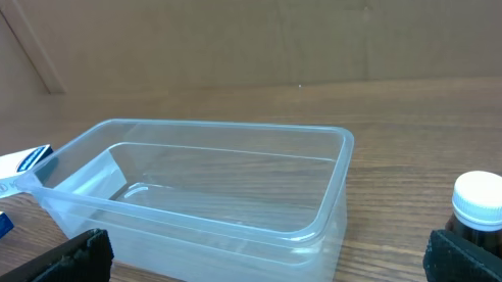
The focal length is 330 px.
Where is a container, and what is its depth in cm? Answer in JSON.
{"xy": [212, 196], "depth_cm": 40.6}
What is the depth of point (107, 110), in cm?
74.4
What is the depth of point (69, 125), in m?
0.714
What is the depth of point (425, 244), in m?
0.289
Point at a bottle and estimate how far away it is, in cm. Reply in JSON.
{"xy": [485, 193], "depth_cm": 16.3}
